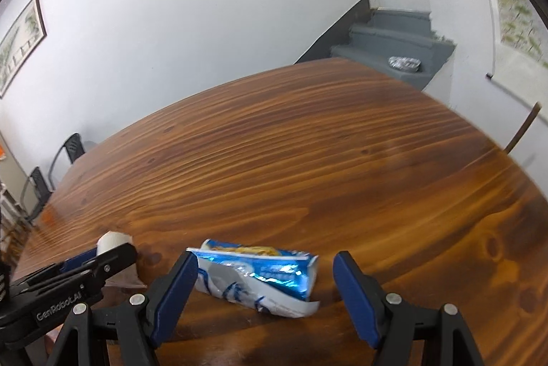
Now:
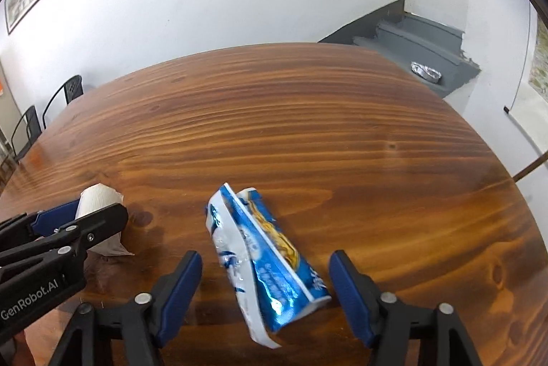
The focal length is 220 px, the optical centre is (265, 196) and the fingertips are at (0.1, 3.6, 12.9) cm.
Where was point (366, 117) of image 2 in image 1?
[339, 130]
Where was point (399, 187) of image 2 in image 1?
[375, 188]
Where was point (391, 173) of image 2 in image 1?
[366, 178]
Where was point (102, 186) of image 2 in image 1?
[114, 232]
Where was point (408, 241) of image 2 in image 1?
[387, 237]
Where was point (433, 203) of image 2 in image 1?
[412, 195]
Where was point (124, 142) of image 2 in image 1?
[130, 195]
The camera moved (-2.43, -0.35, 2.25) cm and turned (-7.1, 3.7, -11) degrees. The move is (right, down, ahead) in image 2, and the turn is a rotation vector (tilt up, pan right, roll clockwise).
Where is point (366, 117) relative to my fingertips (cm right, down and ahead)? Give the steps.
Match in image 1: (339, 130)
Lens distortion: too large to triangulate
Depth by eye ≈ 21.8 cm
Right of the camera ≈ 11.4 cm
Down from the camera ≈ -8.9 cm
Offset = (right, down, depth) - fingertips = (11.4, -8.9, 21.8) - (0.1, 3.6, 12.9) = (11.3, -12.5, 8.9) cm
If I closed now, would that point be between the fingertips? no
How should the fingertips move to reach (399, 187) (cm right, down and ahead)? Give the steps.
Match in image 1: (375, 188)
Lens distortion: too large to triangulate
Depth by eye ≈ 15.4 cm
Right of the camera ≈ 10.9 cm
Down from the camera ≈ -0.8 cm
Offset = (right, down, depth) - fingertips = (10.9, -0.8, 15.4) - (0.1, 3.6, 12.9) = (10.8, -4.4, 2.5) cm
If I closed now, would that point be between the fingertips? no
